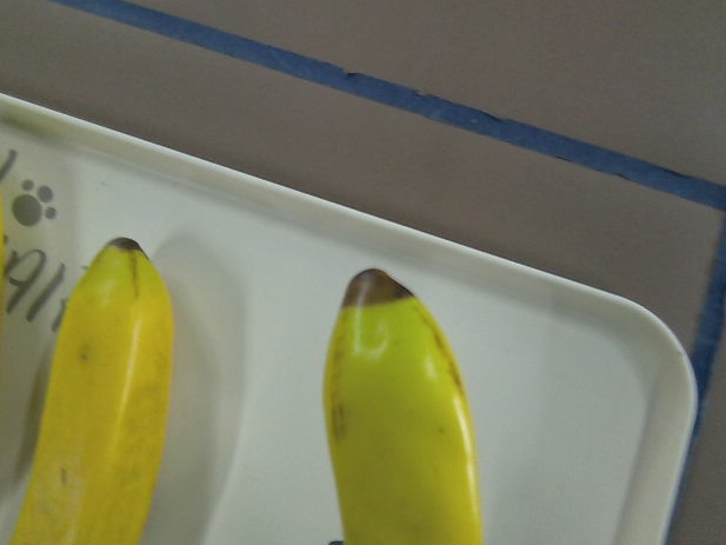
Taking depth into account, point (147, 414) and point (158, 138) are 11.8 centimeters apart.
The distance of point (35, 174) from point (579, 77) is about 23.4 centimeters.
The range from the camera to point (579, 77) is 23.3 centimeters.
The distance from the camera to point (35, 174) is 23.2 centimeters.
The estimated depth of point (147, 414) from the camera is 18.3 centimeters.
